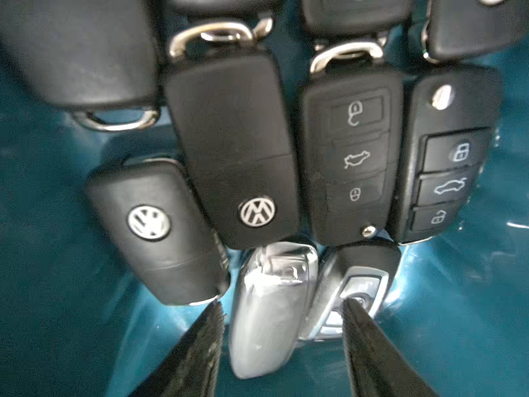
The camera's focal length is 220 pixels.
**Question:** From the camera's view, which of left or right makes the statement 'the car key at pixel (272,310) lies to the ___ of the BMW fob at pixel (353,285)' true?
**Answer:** left

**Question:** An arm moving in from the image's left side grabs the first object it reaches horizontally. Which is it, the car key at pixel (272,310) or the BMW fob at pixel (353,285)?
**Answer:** the car key

